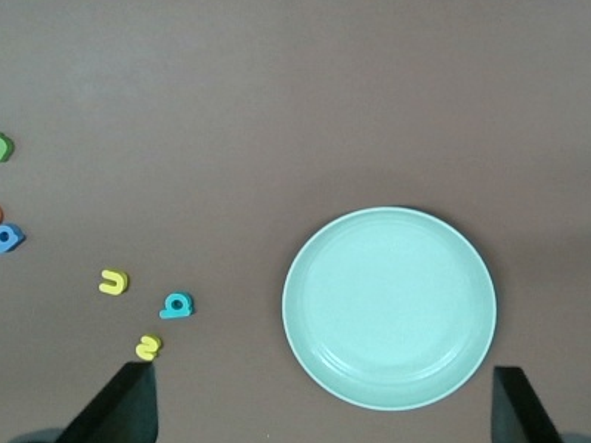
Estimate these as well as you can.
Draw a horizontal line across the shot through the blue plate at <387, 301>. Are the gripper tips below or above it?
below

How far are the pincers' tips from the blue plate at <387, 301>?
0.390 m

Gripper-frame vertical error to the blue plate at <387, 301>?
down 0.110 m

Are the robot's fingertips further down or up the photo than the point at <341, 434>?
up

